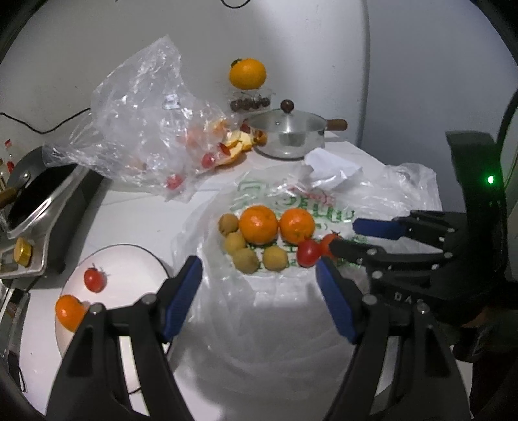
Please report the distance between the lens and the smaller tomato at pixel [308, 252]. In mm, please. about 195 mm
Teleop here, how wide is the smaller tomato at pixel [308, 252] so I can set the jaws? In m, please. about 0.026 m
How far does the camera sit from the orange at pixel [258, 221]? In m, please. about 0.210 m
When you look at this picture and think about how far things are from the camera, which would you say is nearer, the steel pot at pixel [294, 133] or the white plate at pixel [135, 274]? the white plate
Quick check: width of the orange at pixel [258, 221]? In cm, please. about 4.2 cm
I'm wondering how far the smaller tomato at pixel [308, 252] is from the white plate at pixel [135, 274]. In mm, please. about 195 mm
